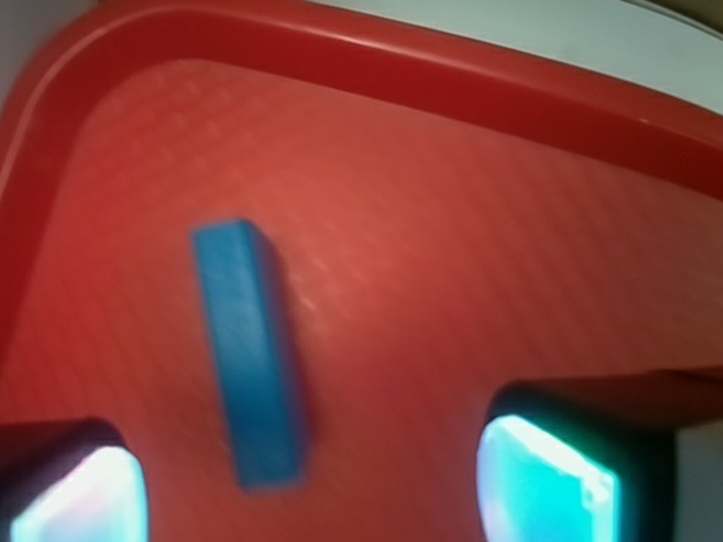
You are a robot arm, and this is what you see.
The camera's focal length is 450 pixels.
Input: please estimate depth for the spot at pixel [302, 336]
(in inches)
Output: About 6 inches from the camera.
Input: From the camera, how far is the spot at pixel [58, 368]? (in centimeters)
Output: Roughly 15 centimeters.
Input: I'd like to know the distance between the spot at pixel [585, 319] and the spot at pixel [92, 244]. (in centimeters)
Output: Straight line: 18 centimeters.
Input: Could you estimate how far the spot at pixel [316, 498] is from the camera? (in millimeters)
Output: Around 150 millimeters.
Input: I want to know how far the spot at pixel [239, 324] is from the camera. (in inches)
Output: I'd say 5 inches.
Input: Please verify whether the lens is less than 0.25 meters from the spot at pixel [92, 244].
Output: yes
